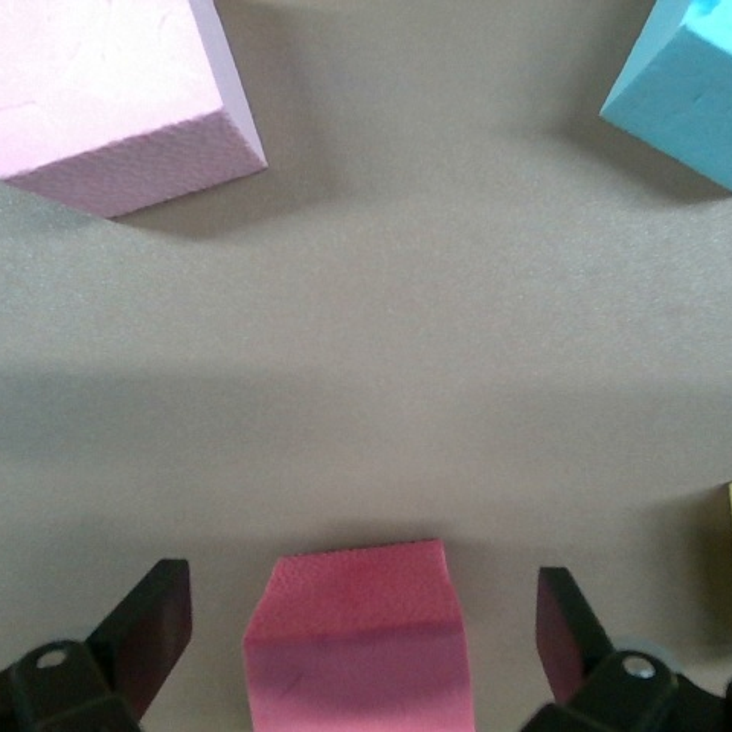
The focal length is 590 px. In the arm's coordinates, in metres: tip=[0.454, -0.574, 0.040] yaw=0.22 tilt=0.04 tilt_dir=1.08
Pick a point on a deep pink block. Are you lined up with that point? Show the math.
Deep pink block: pixel (353, 632)
Spot straight below the gripper: (364, 596)
Offset right in the picture ~ -0.003 m
Offset up in the picture ~ -0.003 m
Picture right, in the arm's axes = (cos(yaw), sin(yaw)) = (cos(0.22), sin(0.22)) = (0.976, 0.218)
Picture up, in the arm's axes = (-sin(yaw), cos(yaw)) = (-0.218, 0.976)
Move = offset right * picture right + offset up * picture up = -0.003 * (0.976, 0.218) + (-0.003) * (-0.218, 0.976) = (-0.002, -0.004) m
Goal = tip + move = (0.454, -0.574) + (-0.002, -0.004) = (0.452, -0.578) m
Distance to move = sqrt((-0.002)**2 + (-0.004)**2) = 0.004 m
Lined up (within 0.02 m)? 0.004 < 0.02, so yes
